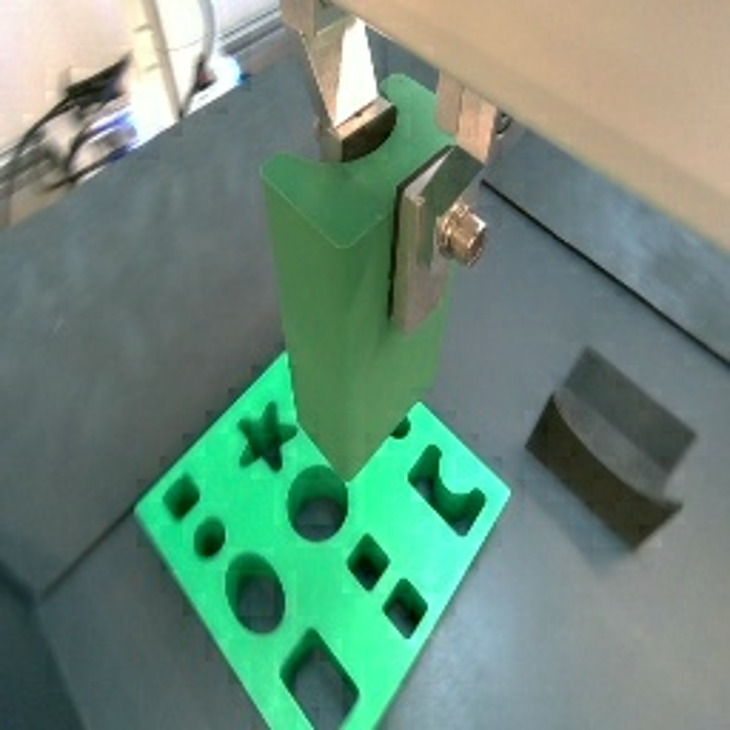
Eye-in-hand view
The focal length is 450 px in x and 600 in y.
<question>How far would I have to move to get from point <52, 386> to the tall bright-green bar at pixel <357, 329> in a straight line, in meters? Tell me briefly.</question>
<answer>Approximately 0.352 m.</answer>
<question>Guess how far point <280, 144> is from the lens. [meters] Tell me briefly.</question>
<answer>Estimated at 0.484 m.</answer>
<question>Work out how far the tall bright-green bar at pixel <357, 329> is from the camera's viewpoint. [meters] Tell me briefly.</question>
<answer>It's roughly 0.140 m from the lens.</answer>
